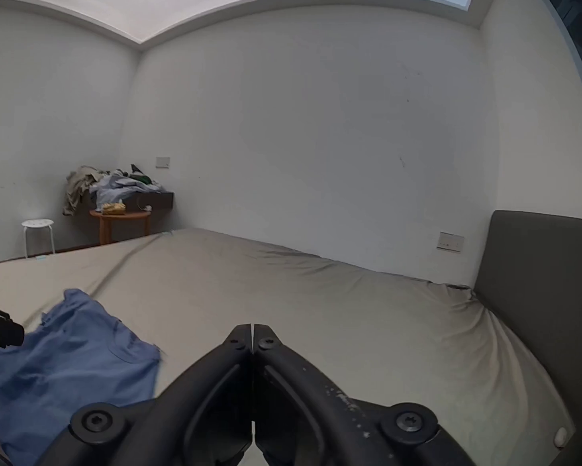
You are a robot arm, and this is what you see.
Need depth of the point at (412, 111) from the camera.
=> around 111 centimeters
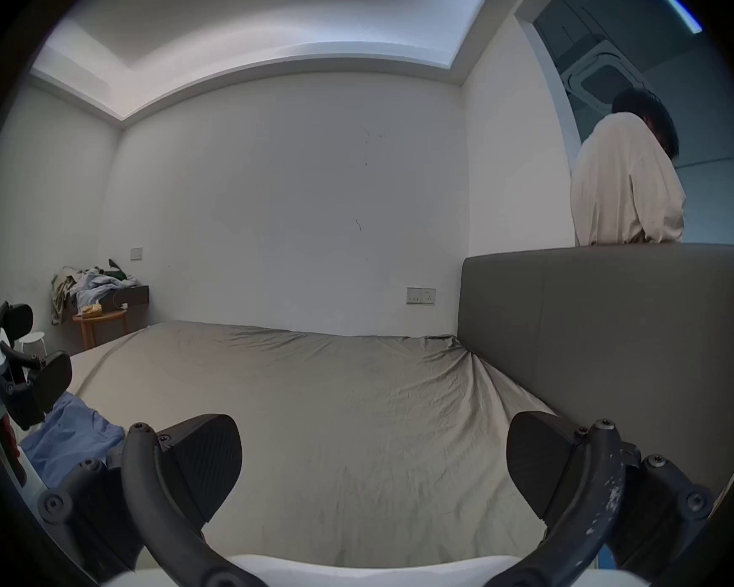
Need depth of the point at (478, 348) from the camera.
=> around 108 centimeters
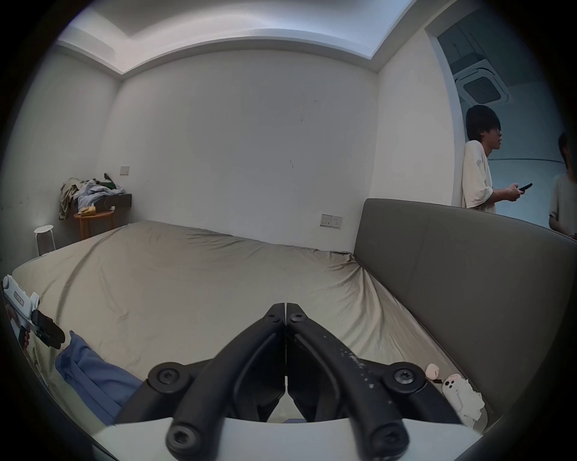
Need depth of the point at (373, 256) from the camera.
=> around 101 centimeters
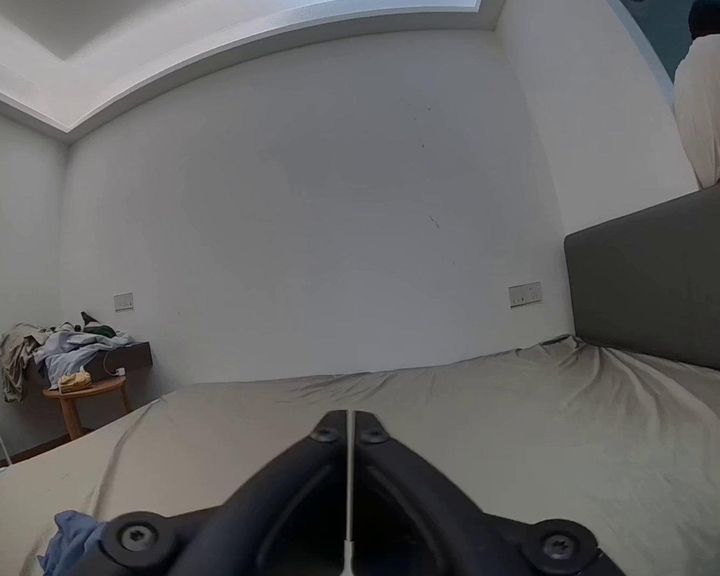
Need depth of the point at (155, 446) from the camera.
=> around 69 centimeters
